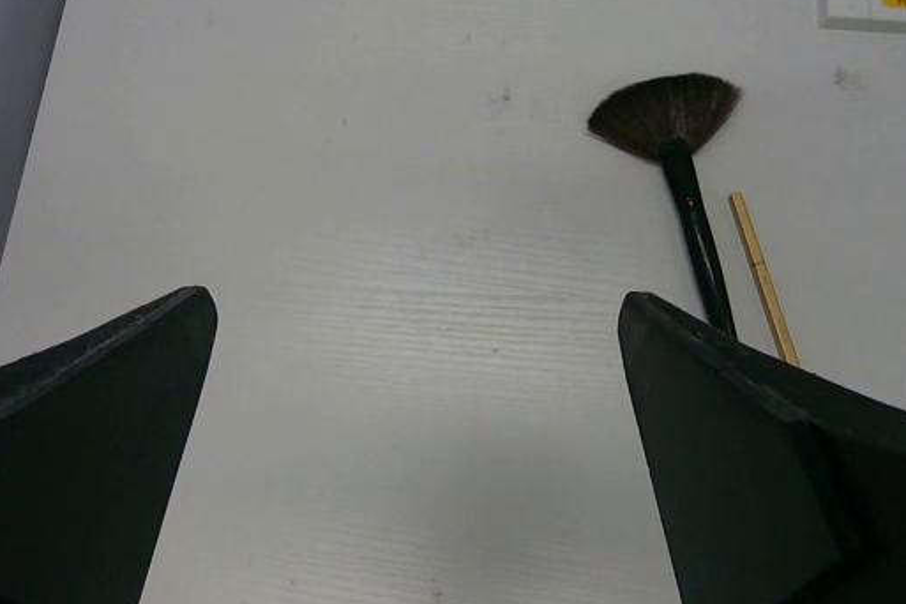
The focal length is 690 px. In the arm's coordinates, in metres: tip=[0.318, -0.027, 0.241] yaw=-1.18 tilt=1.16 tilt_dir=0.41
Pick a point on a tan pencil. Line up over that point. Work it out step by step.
Tan pencil: at (769, 294)
Going straight down, the gripper lands at: (457, 373)
Offset right in the image ≈ 0.163 m
Offset up in the image ≈ 0.040 m
Image right, in the arm's axes = (cos(yaw), sin(yaw)) = (cos(-1.18), sin(-1.18)) = (0.381, -0.925)
Image up, in the arm's axes = (-sin(yaw), cos(yaw)) = (0.925, 0.381)
Move = offset right × image right + offset up × image up = 0.163 × (0.381, -0.925) + 0.040 × (0.925, 0.381) = (0.099, -0.136) m
Goal = tip + move = (0.318, -0.027) + (0.099, -0.136) = (0.417, -0.163) m
Length of the move = √(0.099² + (-0.136)²) = 0.168 m
Lined up to begin with (within 0.02 m)? 0.168 ≥ 0.02, so no
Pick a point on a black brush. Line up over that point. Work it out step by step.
Black brush: at (657, 120)
Going straight down, the gripper lands at: (457, 373)
Offset right in the image ≈ 0.111 m
Offset up in the image ≈ 0.134 m
Image right, in the arm's axes = (cos(yaw), sin(yaw)) = (cos(-1.18), sin(-1.18)) = (0.381, -0.925)
Image up, in the arm's axes = (-sin(yaw), cos(yaw)) = (0.925, 0.381)
Move = offset right × image right + offset up × image up = 0.111 × (0.381, -0.925) + 0.134 × (0.925, 0.381) = (0.166, -0.052) m
Goal = tip + move = (0.318, -0.027) + (0.166, -0.052) = (0.484, -0.079) m
Length of the move = √(0.166² + (-0.052)²) = 0.174 m
Lined up to begin with (within 0.02 m)? 0.174 ≥ 0.02, so no
